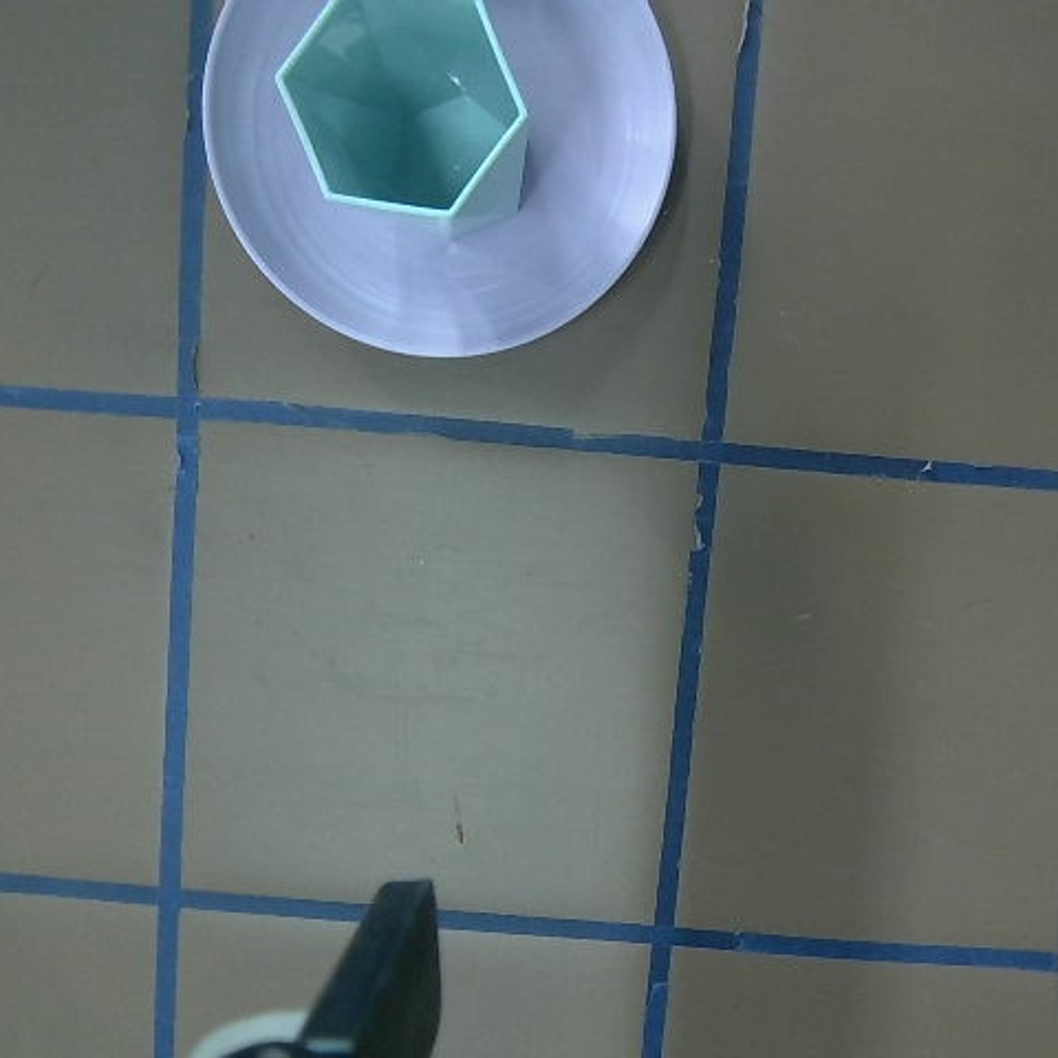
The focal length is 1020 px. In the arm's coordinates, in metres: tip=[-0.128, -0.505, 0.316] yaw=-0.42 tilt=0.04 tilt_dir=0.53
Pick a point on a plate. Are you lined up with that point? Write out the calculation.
Plate: at (591, 153)
Where the gripper would land: (678, 601)
Offset right in the image ≈ -0.035 m
Offset up in the image ≈ 0.203 m
Image right, in the arm's axes = (cos(yaw), sin(yaw)) = (cos(-0.42), sin(-0.42)) = (0.913, -0.408)
Image up, in the arm's axes = (-sin(yaw), cos(yaw)) = (0.408, 0.913)
Move = offset right × image right + offset up × image up = -0.035 × (0.913, -0.408) + 0.203 × (0.408, 0.913) = (0.051, 0.200) m
Goal = tip + move = (-0.128, -0.505) + (0.051, 0.200) = (-0.077, -0.305) m
Distance to move = √(0.051² + 0.200²) = 0.206 m
Lined up (within 0.02 m)? 0.206 ≥ 0.02, so no
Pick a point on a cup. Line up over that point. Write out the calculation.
Cup: at (404, 113)
Where the gripper would land: (678, 601)
Offset right in the image ≈ -0.115 m
Offset up in the image ≈ 0.219 m
Image right, in the arm's axes = (cos(yaw), sin(yaw)) = (cos(-0.42), sin(-0.42)) = (0.913, -0.408)
Image up, in the arm's axes = (-sin(yaw), cos(yaw)) = (0.408, 0.913)
Move = offset right × image right + offset up × image up = -0.115 × (0.913, -0.408) + 0.219 × (0.408, 0.913) = (-0.016, 0.247) m
Goal = tip + move = (-0.128, -0.505) + (-0.016, 0.247) = (-0.144, -0.258) m
Distance to move = √((-0.016)² + 0.247²) = 0.248 m
Lined up to begin with (within 0.02 m)? 0.248 ≥ 0.02, so no
